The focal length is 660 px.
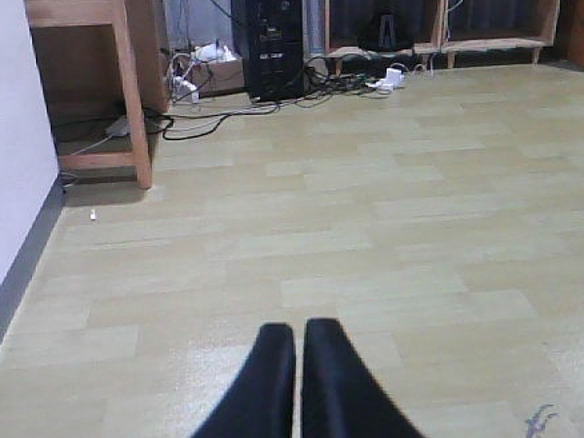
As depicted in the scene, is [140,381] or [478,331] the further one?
[478,331]

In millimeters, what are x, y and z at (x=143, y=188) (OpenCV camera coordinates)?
(-505, -102, 2246)

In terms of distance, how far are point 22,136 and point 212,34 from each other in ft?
6.08

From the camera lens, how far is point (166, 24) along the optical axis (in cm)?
304.8

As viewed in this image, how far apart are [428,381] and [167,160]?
1414 mm

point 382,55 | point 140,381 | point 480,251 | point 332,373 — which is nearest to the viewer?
point 332,373

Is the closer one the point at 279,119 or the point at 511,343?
the point at 511,343

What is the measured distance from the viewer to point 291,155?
2.46m

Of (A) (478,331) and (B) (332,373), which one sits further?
(A) (478,331)

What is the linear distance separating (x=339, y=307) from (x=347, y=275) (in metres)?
0.14

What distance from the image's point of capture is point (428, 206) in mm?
2071

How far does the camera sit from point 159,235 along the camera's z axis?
6.438ft

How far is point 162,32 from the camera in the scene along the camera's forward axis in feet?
9.58

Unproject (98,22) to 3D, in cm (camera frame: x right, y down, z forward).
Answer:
(-58.2, -59.1, 197.8)

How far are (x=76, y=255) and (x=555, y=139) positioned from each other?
1.78m

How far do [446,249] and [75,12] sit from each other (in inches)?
50.56

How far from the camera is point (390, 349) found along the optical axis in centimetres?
148.4

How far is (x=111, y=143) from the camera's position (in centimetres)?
260.8

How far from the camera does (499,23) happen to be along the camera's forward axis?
3.60 m

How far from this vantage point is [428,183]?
220.8 cm

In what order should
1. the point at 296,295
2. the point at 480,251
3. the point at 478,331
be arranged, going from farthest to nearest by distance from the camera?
the point at 480,251, the point at 296,295, the point at 478,331

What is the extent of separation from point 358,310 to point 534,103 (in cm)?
170.7

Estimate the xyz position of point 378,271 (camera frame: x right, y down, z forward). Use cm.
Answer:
(22.9, 14.1, 175.5)
